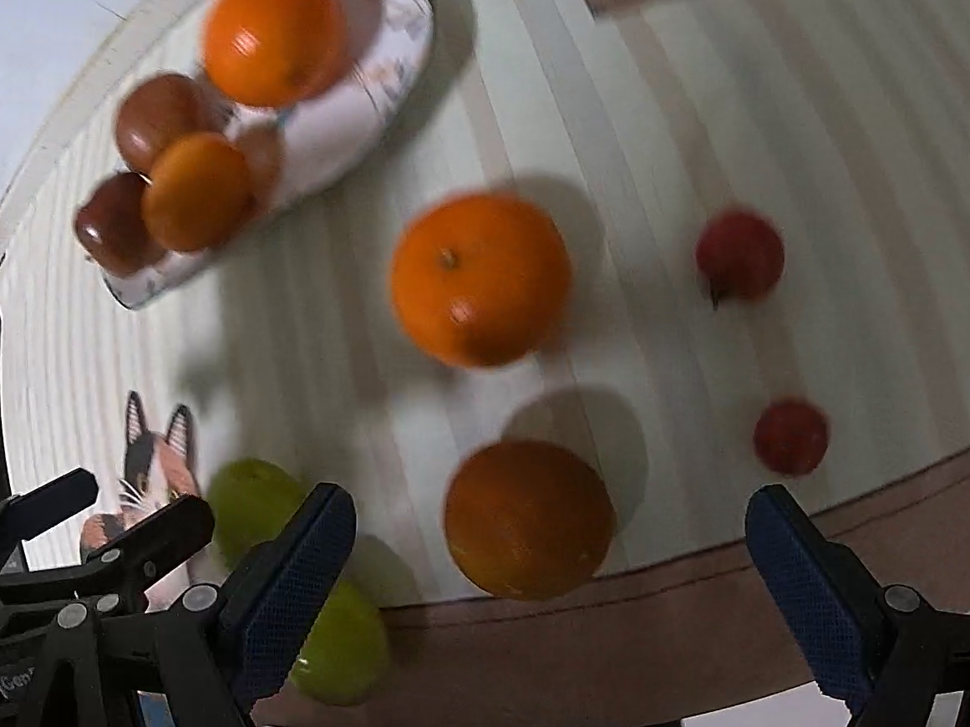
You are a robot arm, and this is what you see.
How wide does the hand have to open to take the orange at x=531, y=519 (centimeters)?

5.4 centimeters

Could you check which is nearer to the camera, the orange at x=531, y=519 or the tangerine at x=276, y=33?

the orange

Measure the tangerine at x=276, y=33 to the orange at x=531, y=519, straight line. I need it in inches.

8.8 inches

